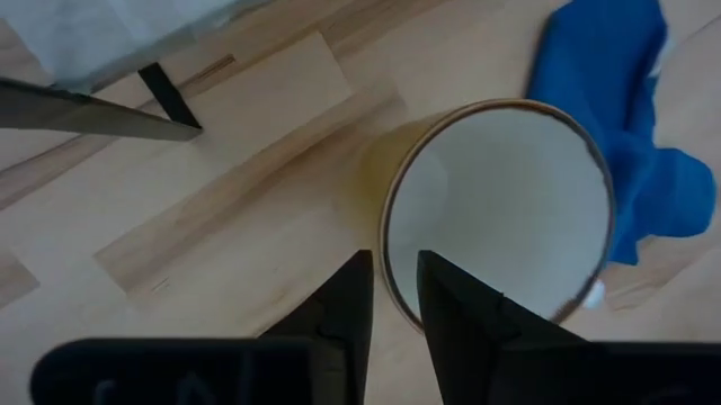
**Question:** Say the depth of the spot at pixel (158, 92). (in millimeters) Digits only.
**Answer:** 196

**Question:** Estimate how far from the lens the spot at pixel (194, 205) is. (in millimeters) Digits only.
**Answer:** 212

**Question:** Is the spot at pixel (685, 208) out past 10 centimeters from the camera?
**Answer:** yes

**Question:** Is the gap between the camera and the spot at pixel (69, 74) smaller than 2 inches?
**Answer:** no

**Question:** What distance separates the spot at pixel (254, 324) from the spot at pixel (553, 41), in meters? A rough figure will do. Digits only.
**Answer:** 0.28

